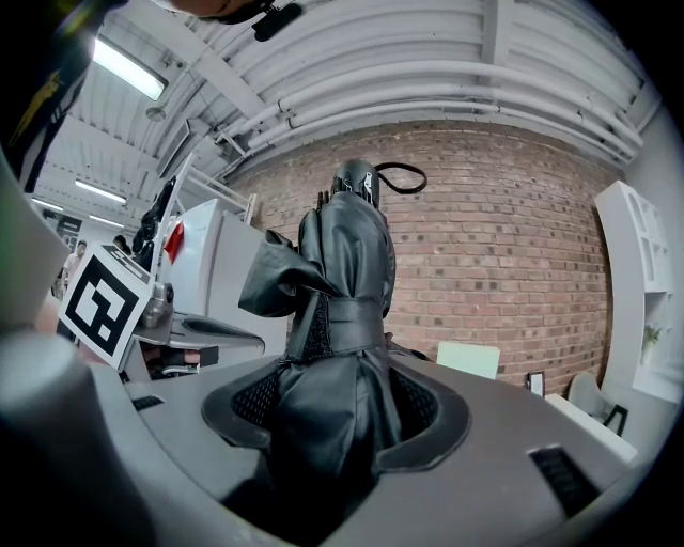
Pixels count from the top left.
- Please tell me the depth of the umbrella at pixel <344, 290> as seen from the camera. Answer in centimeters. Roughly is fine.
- Maybe 10 centimeters.
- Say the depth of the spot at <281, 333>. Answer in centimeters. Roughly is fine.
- It's about 82 centimeters away.
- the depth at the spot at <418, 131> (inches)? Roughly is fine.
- I'd estimate 32 inches.
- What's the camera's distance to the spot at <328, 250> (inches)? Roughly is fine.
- 4 inches, roughly.
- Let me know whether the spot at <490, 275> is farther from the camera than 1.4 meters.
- No.
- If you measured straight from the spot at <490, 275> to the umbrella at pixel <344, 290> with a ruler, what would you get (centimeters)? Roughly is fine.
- Just about 86 centimeters.
